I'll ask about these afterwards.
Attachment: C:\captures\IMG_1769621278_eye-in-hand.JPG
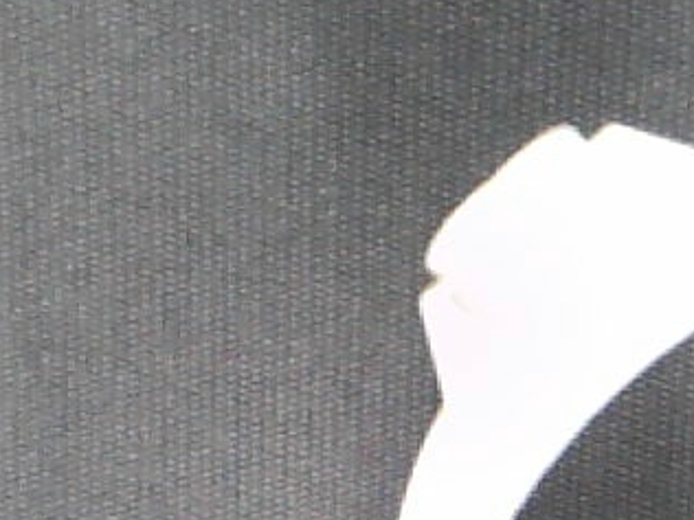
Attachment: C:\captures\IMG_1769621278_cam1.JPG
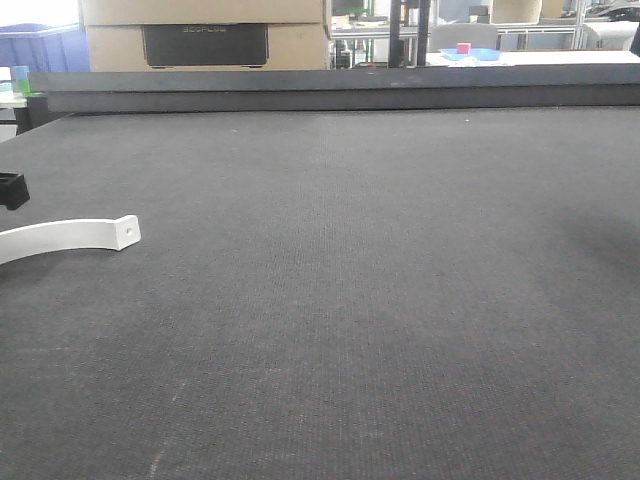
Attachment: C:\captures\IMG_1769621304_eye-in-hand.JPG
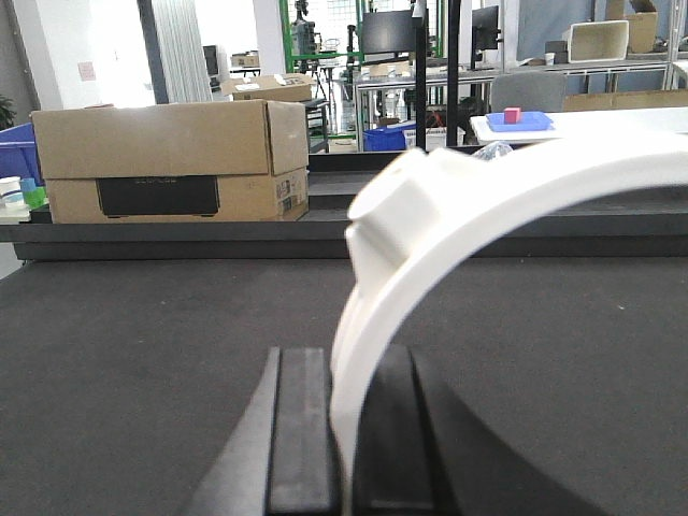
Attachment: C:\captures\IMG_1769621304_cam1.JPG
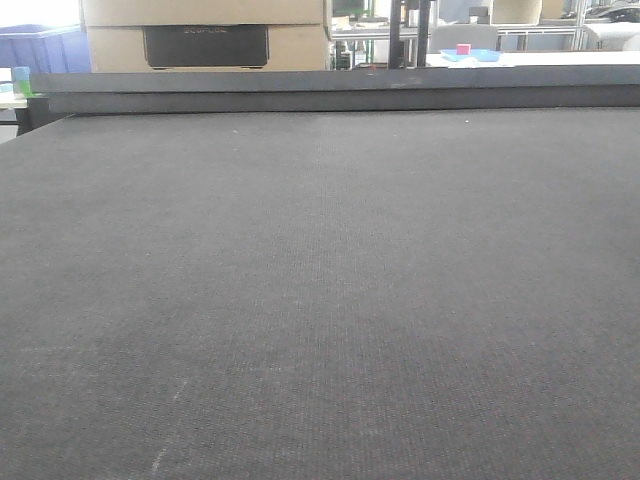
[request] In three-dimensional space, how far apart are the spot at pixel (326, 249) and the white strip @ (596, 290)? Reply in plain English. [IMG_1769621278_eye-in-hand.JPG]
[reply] Taking depth into account, the spot at pixel (326, 249) and the white strip @ (596, 290) are 4.5 inches apart.
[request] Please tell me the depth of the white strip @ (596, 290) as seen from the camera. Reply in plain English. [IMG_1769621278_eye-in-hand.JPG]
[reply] Relative to the camera, the white strip @ (596, 290) sits at a depth of 3.9 inches.
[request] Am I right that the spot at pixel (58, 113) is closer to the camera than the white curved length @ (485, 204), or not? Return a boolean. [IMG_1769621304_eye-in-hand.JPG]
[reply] False
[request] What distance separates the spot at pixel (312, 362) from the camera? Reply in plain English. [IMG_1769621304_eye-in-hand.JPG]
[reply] The camera sees the spot at pixel (312, 362) at a depth of 3.9 inches.
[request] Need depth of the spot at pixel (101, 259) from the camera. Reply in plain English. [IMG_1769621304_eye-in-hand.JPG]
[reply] The z-distance from the camera to the spot at pixel (101, 259) is 41.6 inches.
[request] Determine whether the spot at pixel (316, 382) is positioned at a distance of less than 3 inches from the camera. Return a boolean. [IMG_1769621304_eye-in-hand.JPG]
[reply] False
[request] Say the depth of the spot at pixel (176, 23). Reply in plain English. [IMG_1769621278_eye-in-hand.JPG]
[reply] The distance between the lens and the spot at pixel (176, 23) is 8.4 inches.
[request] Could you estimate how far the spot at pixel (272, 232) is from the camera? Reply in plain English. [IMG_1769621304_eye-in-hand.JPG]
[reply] The spot at pixel (272, 232) lies at roughly 37.9 inches from the camera.
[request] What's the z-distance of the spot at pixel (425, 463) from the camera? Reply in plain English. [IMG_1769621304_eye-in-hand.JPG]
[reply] Measured from the camera, the spot at pixel (425, 463) is 3.2 inches away.
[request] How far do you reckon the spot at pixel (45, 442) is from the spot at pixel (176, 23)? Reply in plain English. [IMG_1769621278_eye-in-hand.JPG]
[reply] The spot at pixel (176, 23) lies at a distance from the spot at pixel (45, 442) of about 3.4 inches.
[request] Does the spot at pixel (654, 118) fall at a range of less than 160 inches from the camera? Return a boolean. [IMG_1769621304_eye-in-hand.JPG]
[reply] True
